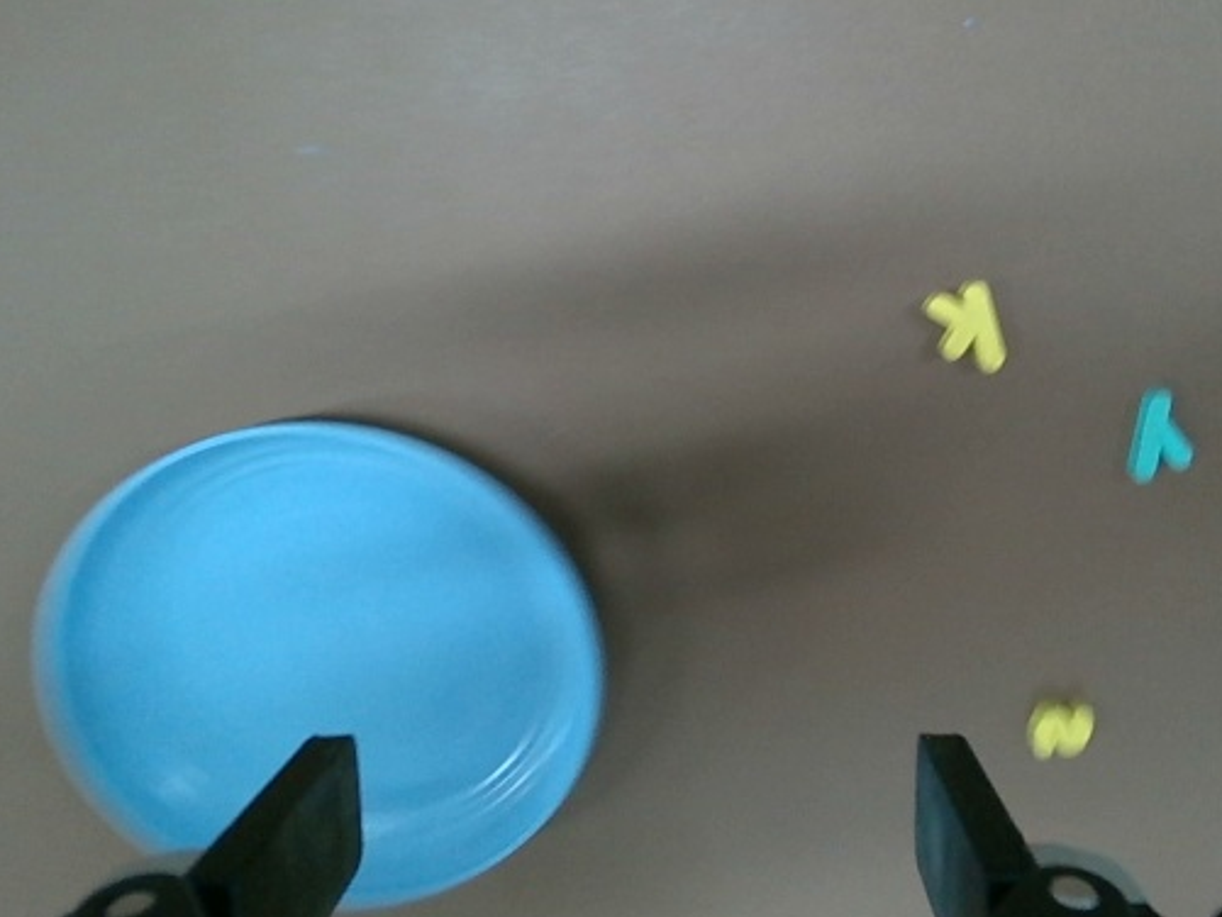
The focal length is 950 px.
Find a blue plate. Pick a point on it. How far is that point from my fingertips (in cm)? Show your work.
Where the fingertips would meet: pixel (641, 755), depth ≈ 16.4 cm
Blue plate: pixel (284, 584), depth ≈ 35.1 cm
Forward = object depth − fingertip depth = 35.1 − 16.4 = 18.7 cm
Right of the fingertips ≈ -14.5 cm
Down from the fingertips ≈ 0.7 cm
Total distance = √(forward² + right² + down²) = √(18.7² + (-14.5)² + 0.7²) = 23.7 cm
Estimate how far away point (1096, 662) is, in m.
0.393
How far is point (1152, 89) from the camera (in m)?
0.339
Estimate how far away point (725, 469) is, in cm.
36.0
